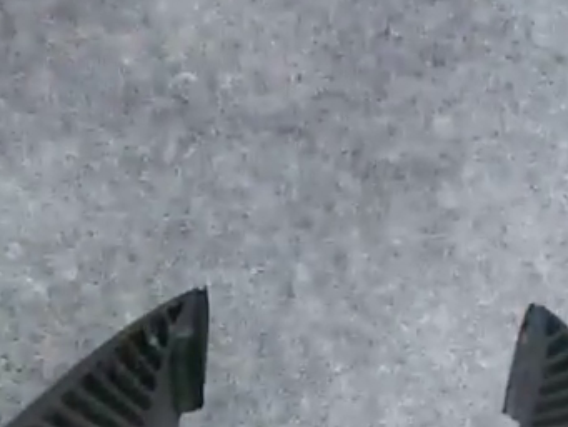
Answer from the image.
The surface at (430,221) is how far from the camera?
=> The camera is separated from the surface at (430,221) by 9.9 in.
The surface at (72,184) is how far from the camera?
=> The camera is separated from the surface at (72,184) by 9.0 in.
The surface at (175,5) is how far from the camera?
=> The camera is separated from the surface at (175,5) by 9.0 in.
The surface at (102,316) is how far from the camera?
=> The camera is separated from the surface at (102,316) by 9.2 in.
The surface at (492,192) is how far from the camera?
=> The camera is separated from the surface at (492,192) by 10.1 in.
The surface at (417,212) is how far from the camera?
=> The camera is separated from the surface at (417,212) by 9.9 in.
